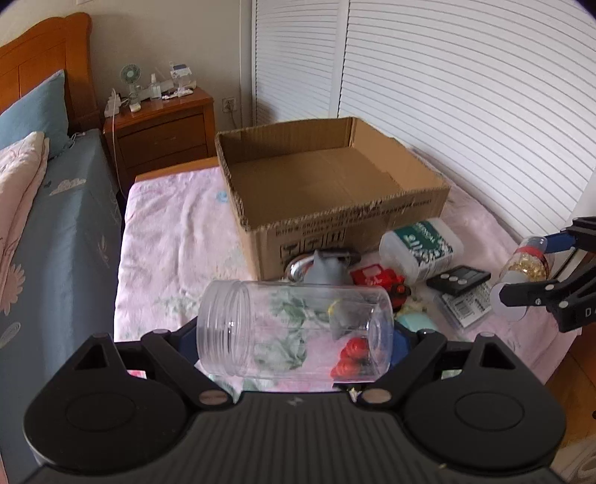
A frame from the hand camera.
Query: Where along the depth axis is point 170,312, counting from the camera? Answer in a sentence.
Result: In camera coordinates, point 170,312 has a depth of 25.7 centimetres.
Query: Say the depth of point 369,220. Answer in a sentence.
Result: From the lens, point 369,220 is about 27.9 centimetres away.
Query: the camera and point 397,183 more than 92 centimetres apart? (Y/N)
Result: N.
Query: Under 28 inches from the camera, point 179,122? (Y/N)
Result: N.
